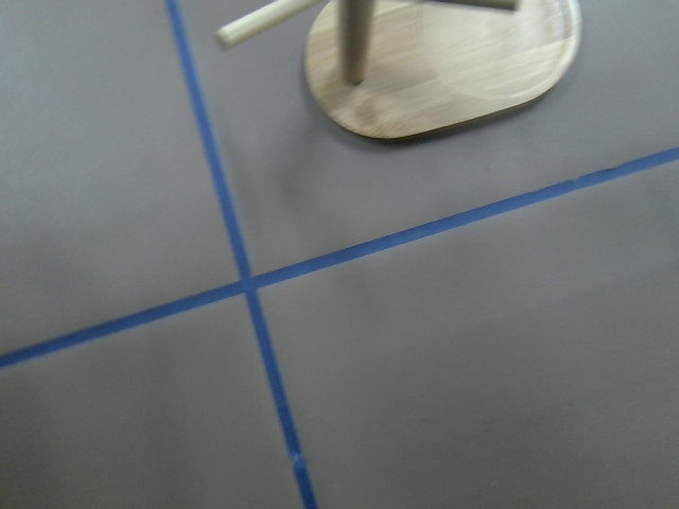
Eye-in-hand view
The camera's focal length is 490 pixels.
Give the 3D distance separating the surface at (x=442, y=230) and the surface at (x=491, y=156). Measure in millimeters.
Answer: approx 71mm
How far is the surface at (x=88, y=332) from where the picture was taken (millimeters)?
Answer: Around 375mm.
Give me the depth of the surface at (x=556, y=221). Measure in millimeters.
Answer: The surface at (x=556, y=221) sits about 385mm away.
